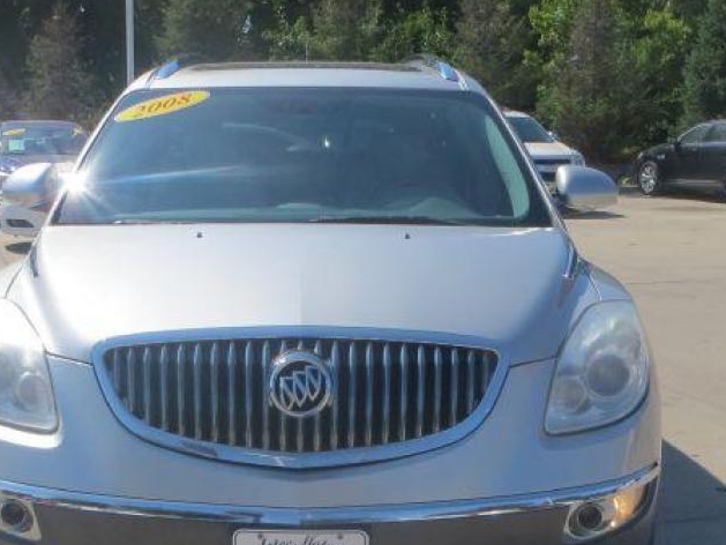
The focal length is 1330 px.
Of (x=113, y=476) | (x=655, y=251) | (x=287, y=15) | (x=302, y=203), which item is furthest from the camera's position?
(x=287, y=15)

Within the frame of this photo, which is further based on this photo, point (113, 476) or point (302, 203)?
point (302, 203)

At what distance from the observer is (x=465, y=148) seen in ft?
16.4

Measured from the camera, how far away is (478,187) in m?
4.81

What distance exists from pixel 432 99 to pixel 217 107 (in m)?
0.83

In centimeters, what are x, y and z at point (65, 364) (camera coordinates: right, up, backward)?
(-78, -24, -346)

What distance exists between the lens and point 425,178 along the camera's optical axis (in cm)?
482

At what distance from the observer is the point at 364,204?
4647 mm

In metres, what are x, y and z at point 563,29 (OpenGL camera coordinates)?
(5.75, 6.97, -39.21)

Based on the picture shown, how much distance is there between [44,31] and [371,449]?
3168 cm

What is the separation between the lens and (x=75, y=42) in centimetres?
3135

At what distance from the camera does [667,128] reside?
3475 centimetres

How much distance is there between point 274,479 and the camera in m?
3.29

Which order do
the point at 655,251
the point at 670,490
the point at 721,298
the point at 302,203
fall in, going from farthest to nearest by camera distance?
the point at 655,251 → the point at 721,298 → the point at 670,490 → the point at 302,203

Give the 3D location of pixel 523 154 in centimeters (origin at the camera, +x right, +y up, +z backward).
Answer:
(60, 44, -508)

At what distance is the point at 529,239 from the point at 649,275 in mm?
9454

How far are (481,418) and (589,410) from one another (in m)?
0.35

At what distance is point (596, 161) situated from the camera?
1247 inches

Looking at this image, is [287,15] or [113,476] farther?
[287,15]

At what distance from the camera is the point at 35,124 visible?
68.0 feet

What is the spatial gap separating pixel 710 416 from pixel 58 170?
12.2 feet

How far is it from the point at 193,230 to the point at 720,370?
5.20m

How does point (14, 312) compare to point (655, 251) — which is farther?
point (655, 251)
